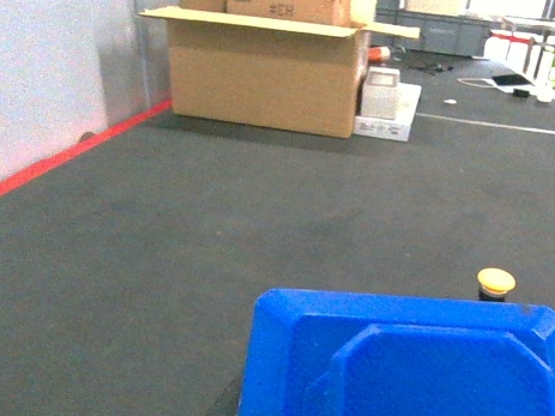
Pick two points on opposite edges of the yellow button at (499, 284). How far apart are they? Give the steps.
Actual size ≈ 4.0 cm
Edges: (478, 284), (516, 284)
Apparent size = 516 − 478 = 38 px
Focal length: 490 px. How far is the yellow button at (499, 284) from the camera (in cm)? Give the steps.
Depth = focal length × actual size ÷ apparent size = 490 × 4.0 ÷ 38 = 51.6 cm
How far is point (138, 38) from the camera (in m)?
1.194
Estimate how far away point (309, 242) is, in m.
0.733
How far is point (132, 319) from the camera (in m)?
0.545
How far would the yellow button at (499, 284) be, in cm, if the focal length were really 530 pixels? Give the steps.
Depth = focal length × actual size ÷ apparent size = 530 × 4.0 ÷ 38 = 55.8 cm
